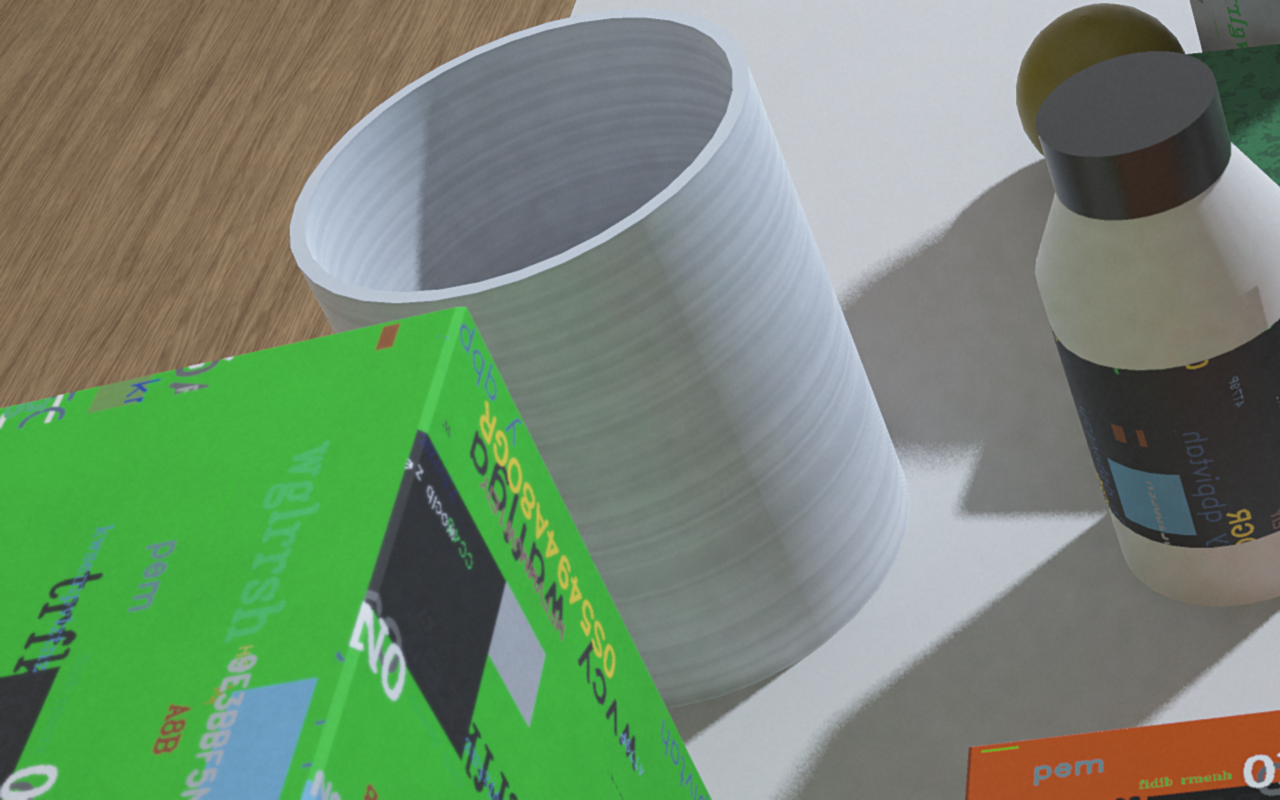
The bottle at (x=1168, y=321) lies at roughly 38.6 cm from the camera.
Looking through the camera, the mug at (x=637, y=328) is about 40.5 cm away.
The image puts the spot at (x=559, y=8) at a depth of 244.6 cm.
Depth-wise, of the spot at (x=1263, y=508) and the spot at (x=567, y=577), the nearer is the spot at (x=567, y=577).
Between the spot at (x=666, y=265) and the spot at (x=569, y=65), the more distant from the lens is the spot at (x=569, y=65).
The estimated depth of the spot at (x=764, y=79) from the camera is 63.5 cm.
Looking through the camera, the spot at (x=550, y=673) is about 25.6 cm away.
